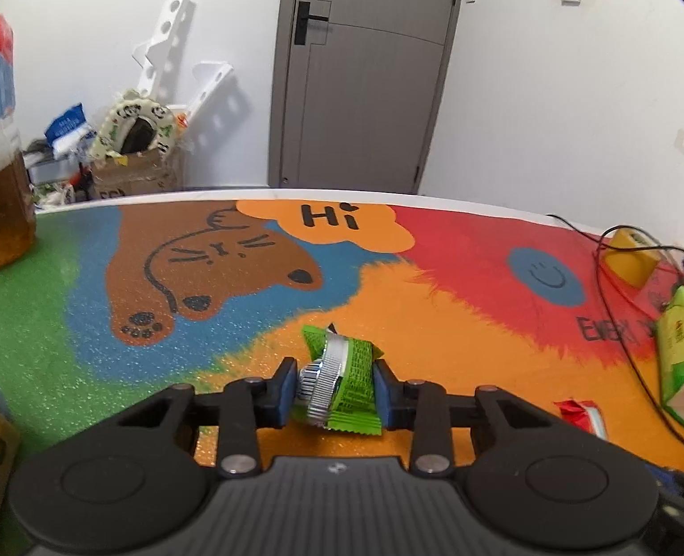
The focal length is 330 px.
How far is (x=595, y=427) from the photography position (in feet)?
0.368

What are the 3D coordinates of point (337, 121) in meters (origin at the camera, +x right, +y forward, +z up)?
(-0.021, 1.582, 0.809)

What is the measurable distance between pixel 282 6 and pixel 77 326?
162.5 cm

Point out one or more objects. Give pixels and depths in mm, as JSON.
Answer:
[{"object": "red packet", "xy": [581, 417], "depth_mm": 120}, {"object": "green snack packet", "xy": [343, 383], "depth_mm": 136}]

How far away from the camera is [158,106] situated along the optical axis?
3.479 ft

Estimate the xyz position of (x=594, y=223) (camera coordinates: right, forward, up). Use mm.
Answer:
(713, 727, 159)

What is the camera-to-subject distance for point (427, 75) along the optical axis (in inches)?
57.62

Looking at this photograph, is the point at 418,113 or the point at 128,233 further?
the point at 418,113

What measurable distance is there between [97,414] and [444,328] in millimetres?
214

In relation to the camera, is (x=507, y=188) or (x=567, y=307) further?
(x=507, y=188)

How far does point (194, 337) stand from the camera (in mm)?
176

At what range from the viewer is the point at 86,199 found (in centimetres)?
134.9

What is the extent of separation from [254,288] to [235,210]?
0.364ft

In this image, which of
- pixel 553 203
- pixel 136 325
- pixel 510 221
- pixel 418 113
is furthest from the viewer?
pixel 418 113

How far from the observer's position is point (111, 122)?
101.6cm

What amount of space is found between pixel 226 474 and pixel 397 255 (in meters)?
0.230

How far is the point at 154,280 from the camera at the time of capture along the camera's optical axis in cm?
20.8

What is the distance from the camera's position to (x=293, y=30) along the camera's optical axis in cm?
123.3
